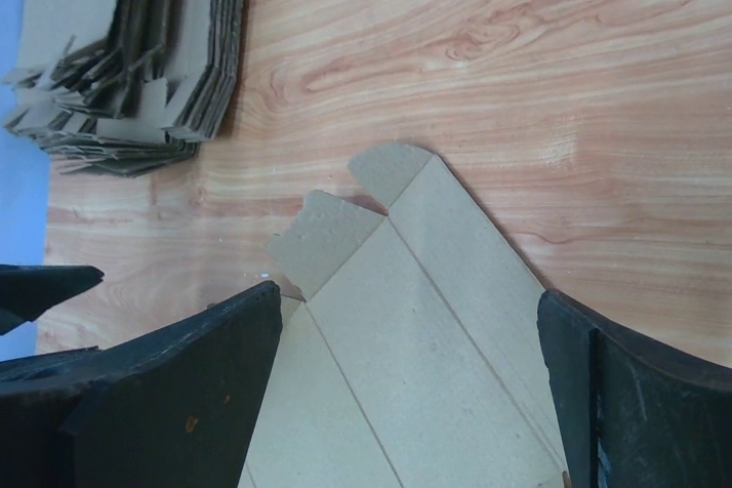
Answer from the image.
[INFO] remaining TCP advance to the cardboard located at (407, 405): 1 centimetre
